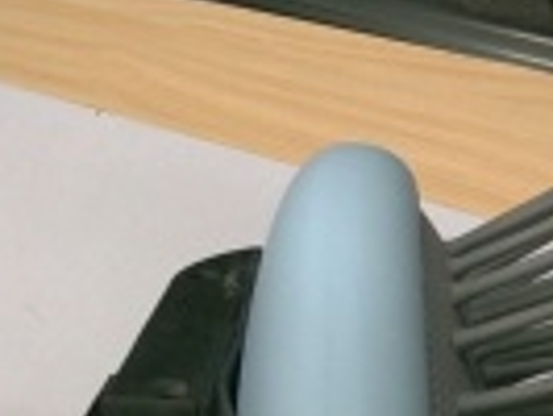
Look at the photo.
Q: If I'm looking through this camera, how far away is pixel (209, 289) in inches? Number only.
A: 3.7
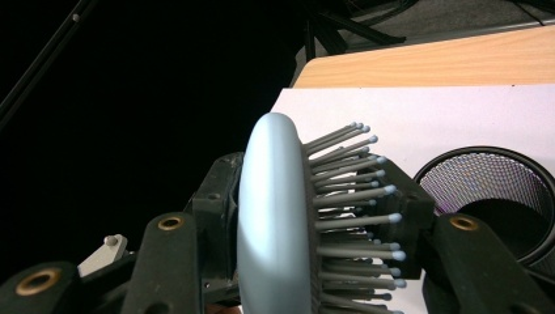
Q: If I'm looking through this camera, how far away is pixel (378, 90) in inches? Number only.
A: 17.1
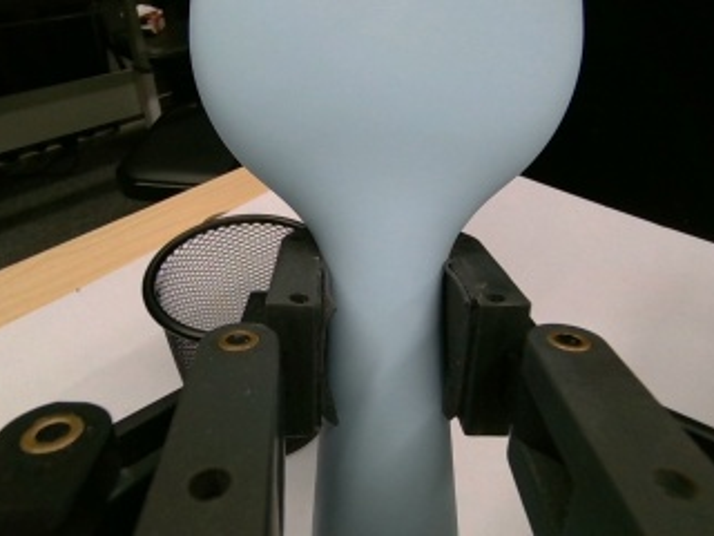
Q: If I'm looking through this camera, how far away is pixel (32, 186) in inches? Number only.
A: 67.8
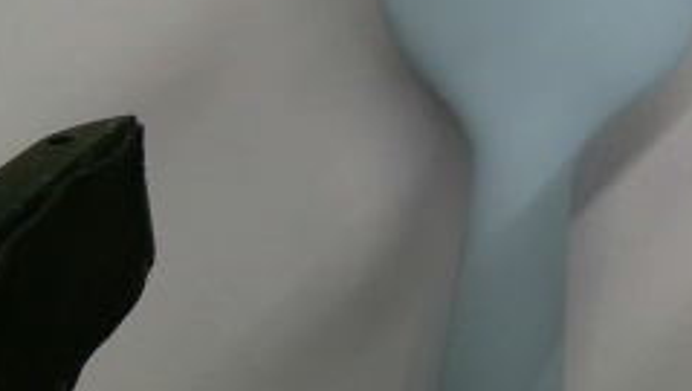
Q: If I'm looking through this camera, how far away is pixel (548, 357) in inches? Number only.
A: 4.8
